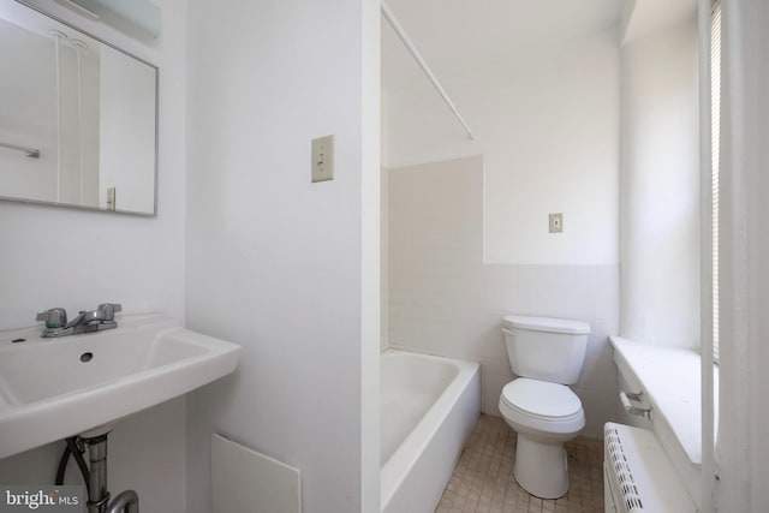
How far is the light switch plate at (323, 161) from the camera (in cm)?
73.6
